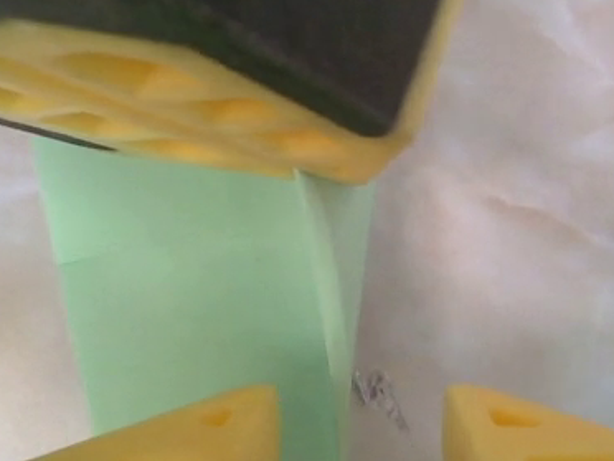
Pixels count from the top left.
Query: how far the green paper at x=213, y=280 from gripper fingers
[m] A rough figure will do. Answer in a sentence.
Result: From the end effector fingertips to the green paper at x=213, y=280 it is 0.04 m.
